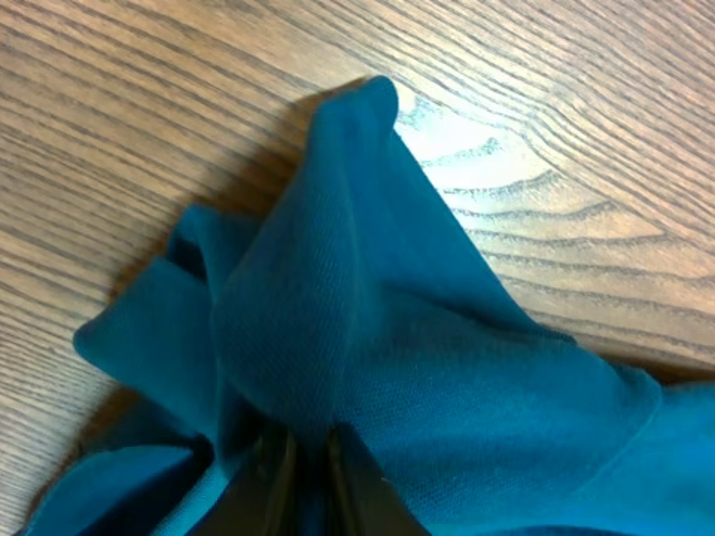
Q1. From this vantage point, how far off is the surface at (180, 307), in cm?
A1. about 17.4 cm

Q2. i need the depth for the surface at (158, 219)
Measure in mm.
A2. about 191 mm

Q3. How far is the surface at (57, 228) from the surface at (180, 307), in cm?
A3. about 6.5 cm

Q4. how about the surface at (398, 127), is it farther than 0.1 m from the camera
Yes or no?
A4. yes

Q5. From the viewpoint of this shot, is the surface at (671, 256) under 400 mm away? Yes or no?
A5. yes

